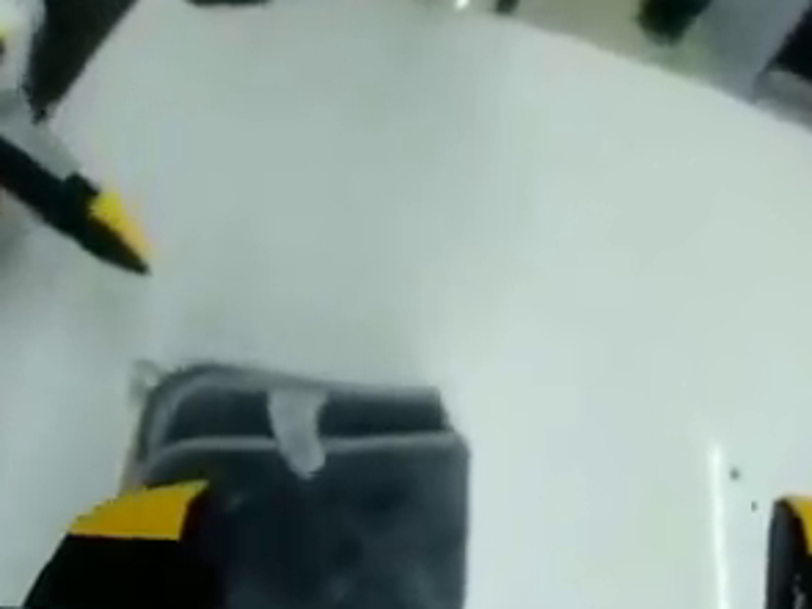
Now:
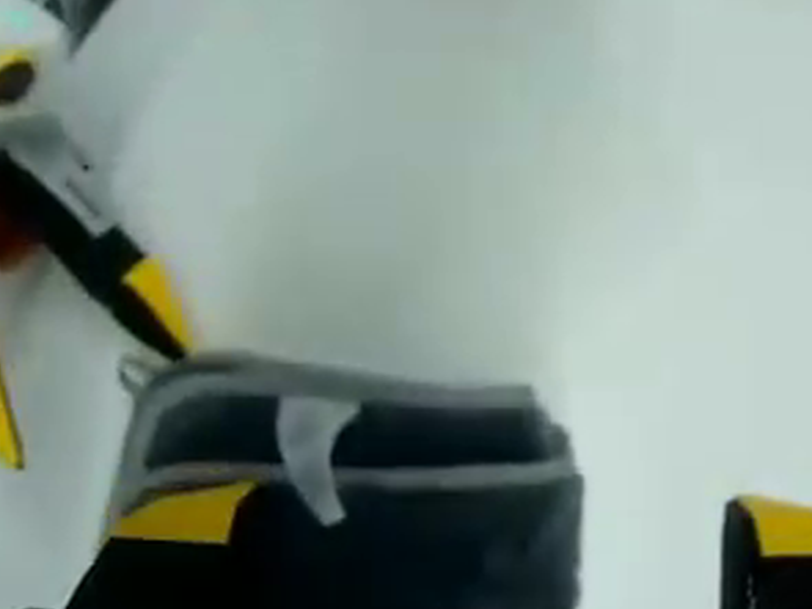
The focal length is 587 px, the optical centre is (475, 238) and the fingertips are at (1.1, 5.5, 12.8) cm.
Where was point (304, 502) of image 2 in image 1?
[285, 461]
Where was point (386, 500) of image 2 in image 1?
[332, 457]
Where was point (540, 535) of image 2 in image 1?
[438, 483]
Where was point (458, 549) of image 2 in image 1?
[379, 492]
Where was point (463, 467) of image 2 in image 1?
[386, 435]
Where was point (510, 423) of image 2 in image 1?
[423, 411]
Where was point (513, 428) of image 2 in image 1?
[425, 414]
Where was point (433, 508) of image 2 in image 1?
[364, 462]
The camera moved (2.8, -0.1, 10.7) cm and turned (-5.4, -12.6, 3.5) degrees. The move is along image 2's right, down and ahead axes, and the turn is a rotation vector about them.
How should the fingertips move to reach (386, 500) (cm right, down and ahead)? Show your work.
Same point in image 1: (332, 457)
Lens distortion: significant, but it mostly cancels in the depth
Without the rotation = (332, 457) rotated by (5.4, 12.6, -3.5) degrees = (477, 395)
Parallax in y = 395 - 500 = -105 px
Pixels from centre = 395 - 238 = 157 px
Depth = (focal length * move down - pixels from centre * move ahead) / parallax = (587 * (-0.1) - 157 * 10.7) / (-105) = (-58.7 - 1679.9) / (-105) = -1738.6 / (-105) = 16.6 cm
Right of the camera ~ -2.7 cm
Down from the camera ~ 8.0 cm
From the fingertips = (right, down, depth) - fingertips = (-2.7, 8.0, 16.6) - (1.1, 5.5, 12.8) = (-3.8, 2.5, 3.8) cm
If I closed now, would that point be between the fingertips? no
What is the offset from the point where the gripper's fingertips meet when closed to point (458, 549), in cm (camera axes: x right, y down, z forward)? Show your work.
Same point in image 1: (379, 492)
Lens distortion: significant, but it mostly cancels in the depth
Without the rotation = (379, 492) rotated by (5.4, 12.6, -3.5) degrees = (523, 428)
Parallax in y = 428 - 549 = -121 px
Pixels from centre = 428 - 238 = 190 px
Depth = (focal length * move down - pixels from centre * move ahead) / parallax = (587 * (-0.1) - 190 * 10.7) / (-121) = (-58.7 - 2033) / (-121) = -2091.7 / (-121) = 17.3 cm
Right of the camera ~ -0.6 cm
Down from the camera ~ 10.2 cm
From the fingertips = (right, down, depth) - fingertips = (-0.6, 10.2, 17.3) - (1.1, 5.5, 12.8) = (-1.7, 4.7, 4.5) cm
If I closed now, would that point be between the fingertips? no
